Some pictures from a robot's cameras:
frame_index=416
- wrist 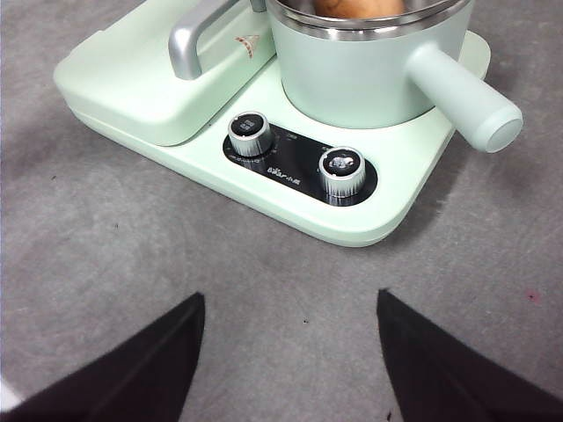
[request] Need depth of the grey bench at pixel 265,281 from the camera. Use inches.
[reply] 12 inches
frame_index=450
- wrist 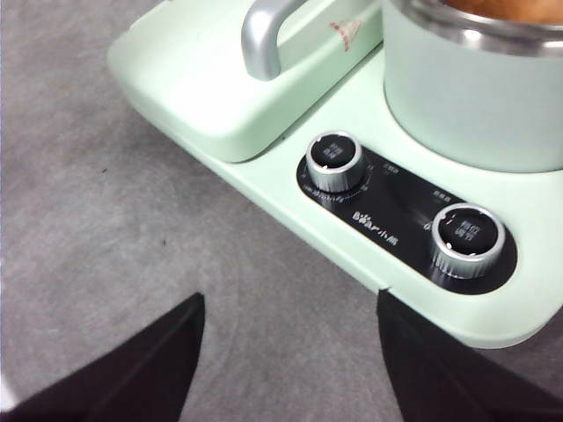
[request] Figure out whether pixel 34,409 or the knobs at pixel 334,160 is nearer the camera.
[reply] pixel 34,409
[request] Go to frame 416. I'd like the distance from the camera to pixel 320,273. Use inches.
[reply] 12 inches
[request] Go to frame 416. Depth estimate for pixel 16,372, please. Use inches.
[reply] 12 inches
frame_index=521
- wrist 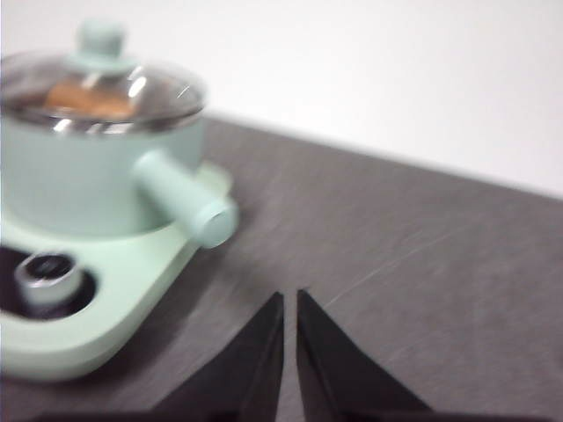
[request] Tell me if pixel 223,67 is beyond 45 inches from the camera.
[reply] no
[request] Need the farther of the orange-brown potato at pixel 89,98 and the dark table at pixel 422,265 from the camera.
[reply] the dark table
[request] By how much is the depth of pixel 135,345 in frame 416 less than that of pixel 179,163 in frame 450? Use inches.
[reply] 11 inches
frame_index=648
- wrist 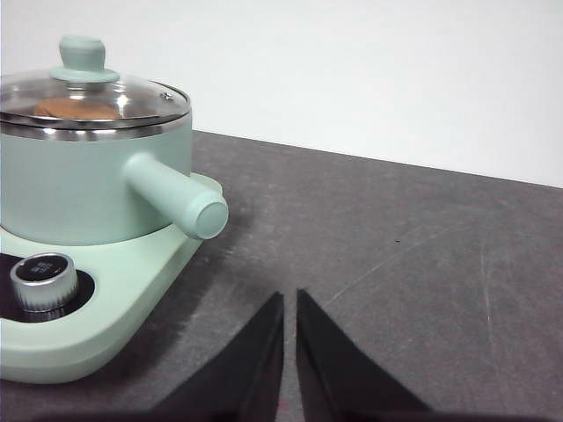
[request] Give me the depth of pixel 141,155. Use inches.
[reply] 11 inches
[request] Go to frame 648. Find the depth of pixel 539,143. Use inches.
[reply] 26 inches
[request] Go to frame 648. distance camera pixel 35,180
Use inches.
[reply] 10 inches
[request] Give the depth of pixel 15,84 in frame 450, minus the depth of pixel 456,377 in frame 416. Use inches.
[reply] 16 inches
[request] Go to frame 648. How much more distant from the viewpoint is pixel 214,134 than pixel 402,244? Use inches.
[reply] 11 inches
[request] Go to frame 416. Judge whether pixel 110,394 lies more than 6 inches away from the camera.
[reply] no
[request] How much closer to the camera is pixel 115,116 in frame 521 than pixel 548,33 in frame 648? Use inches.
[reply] 13 inches
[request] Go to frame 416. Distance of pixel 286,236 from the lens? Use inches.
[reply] 13 inches
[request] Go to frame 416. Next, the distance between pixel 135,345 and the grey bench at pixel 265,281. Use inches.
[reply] 9 inches
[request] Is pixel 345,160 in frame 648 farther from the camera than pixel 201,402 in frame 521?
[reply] yes
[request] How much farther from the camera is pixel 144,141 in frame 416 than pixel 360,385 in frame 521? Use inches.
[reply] 11 inches
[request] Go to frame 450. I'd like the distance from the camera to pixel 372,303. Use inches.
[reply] 10 inches
